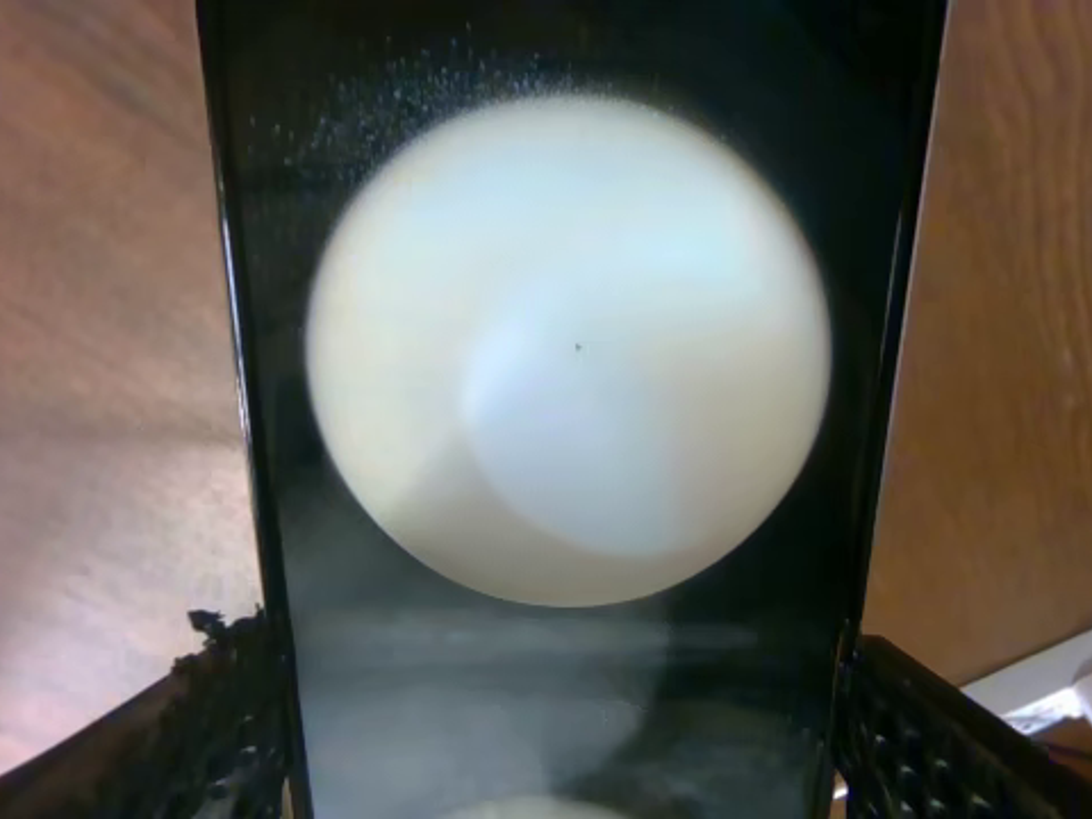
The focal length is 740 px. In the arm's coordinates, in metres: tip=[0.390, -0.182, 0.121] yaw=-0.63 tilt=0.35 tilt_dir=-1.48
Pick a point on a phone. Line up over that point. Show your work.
Phone: at (638, 704)
Spot straight below the gripper: (569, 672)
Error right in the image ≈ 0.007 m
Error up in the image ≈ 0.001 m
Image right, in the arm's axes = (cos(yaw), sin(yaw)) = (cos(-0.63), sin(-0.63)) = (0.808, -0.589)
Image up, in the arm's axes = (-sin(yaw), cos(yaw)) = (0.589, 0.808)
Move = error right × image right + error up × image up = 0.007 × (0.808, -0.589) + 0.001 × (0.589, 0.808) = (0.006, -0.003) m
Goal = tip + move = (0.390, -0.182) + (0.006, -0.003) = (0.396, -0.185) m
Distance to move = √(0.006² + (-0.003)²) = 0.007 m
Lined up before the move (within 0.02 m)? 0.007 < 0.02, so yes
